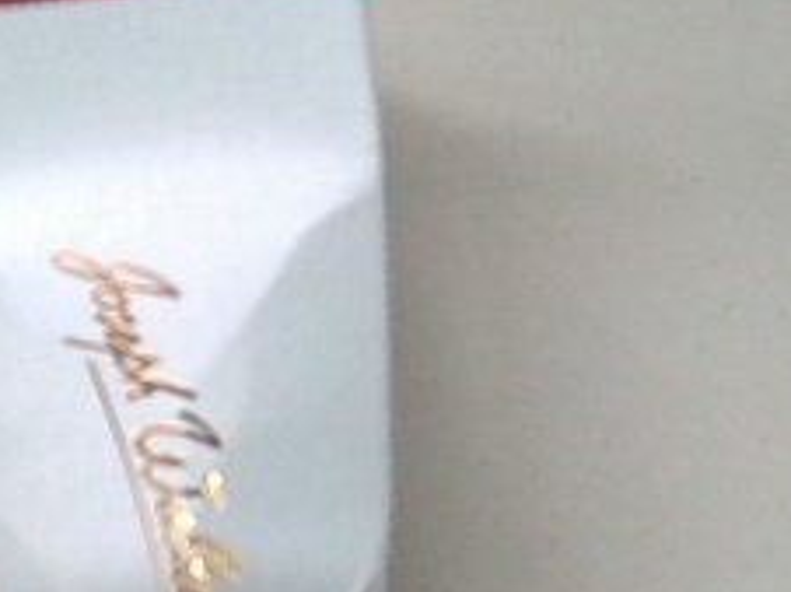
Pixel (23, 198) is 88 mm above the work surface.
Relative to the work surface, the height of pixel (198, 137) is 87 mm.
